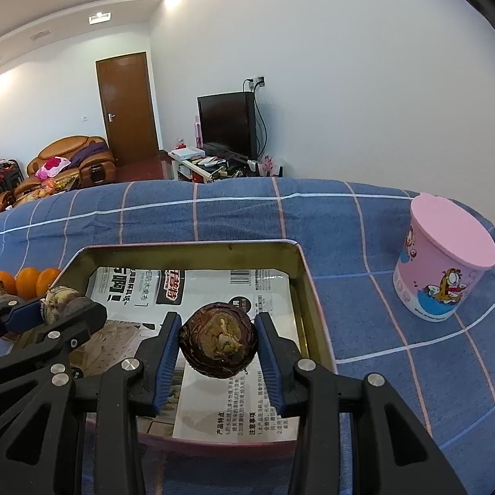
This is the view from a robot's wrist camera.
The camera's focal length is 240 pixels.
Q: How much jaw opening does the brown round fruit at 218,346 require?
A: My estimate is 3.5 cm.
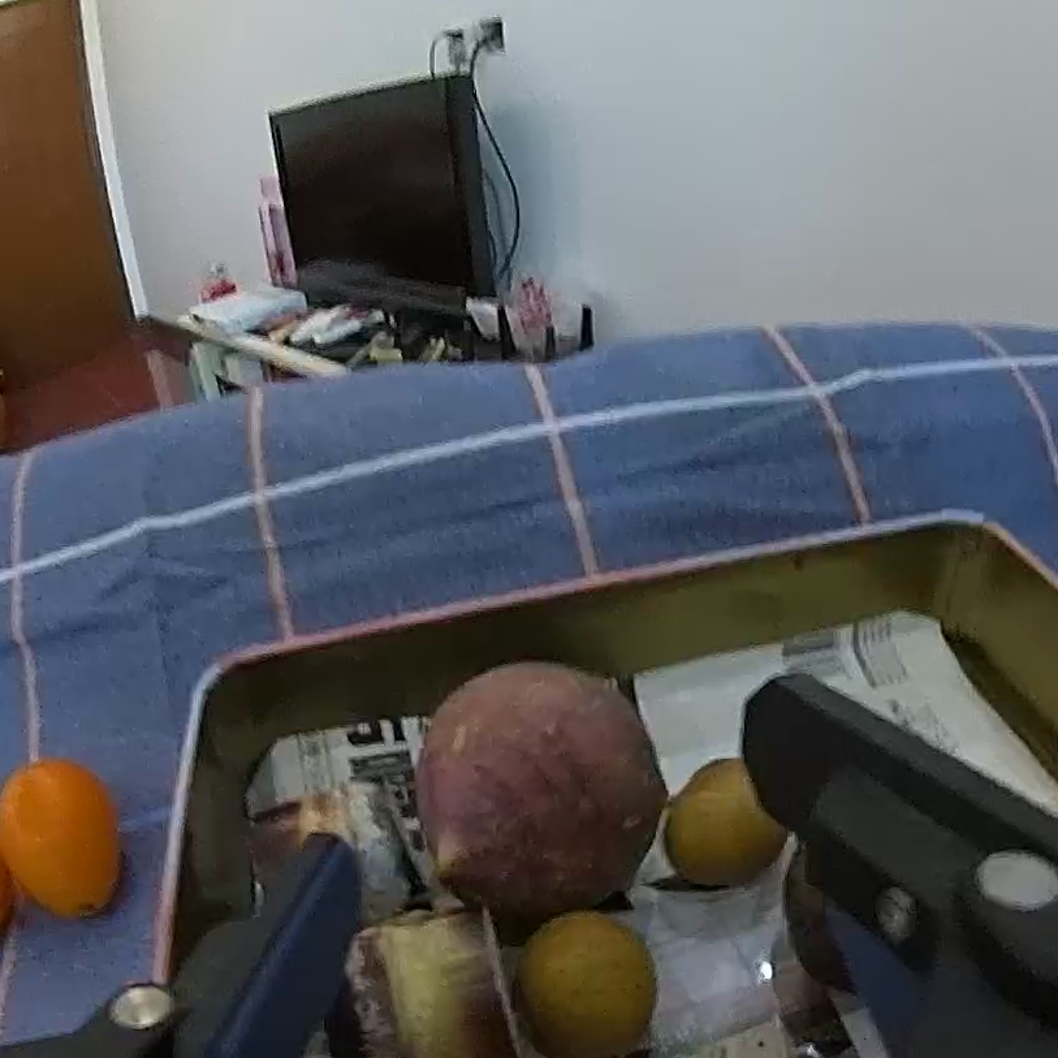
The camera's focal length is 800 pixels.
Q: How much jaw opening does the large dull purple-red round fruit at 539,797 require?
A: My estimate is 4.4 cm.
